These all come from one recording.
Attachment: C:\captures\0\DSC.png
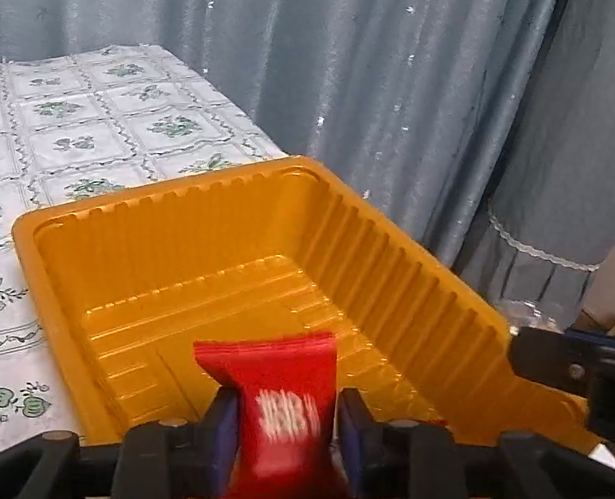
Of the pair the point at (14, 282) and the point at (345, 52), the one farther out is the point at (345, 52).
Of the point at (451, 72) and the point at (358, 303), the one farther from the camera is the point at (451, 72).
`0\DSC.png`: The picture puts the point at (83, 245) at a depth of 291 millimeters.
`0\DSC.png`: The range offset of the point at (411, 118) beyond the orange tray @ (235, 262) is 871 millimeters.
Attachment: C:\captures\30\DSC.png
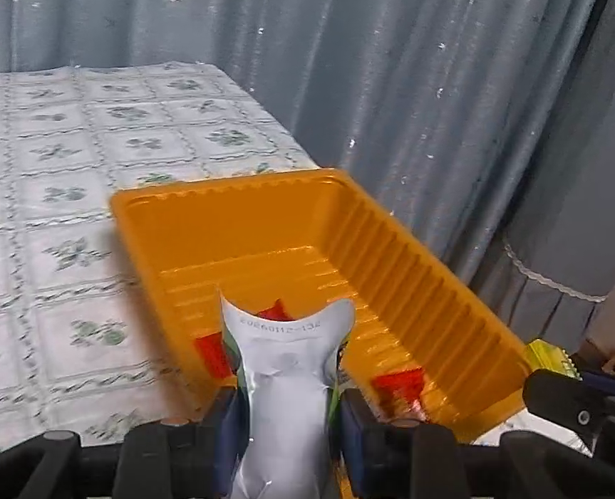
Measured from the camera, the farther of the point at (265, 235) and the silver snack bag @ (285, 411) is the point at (265, 235).
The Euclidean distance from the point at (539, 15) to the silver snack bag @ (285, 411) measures 1293 millimeters.
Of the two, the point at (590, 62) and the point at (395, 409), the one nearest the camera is the point at (395, 409).
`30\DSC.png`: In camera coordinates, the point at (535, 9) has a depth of 1104 millimeters.
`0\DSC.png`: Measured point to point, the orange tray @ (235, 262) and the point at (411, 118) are 977 millimeters apart.
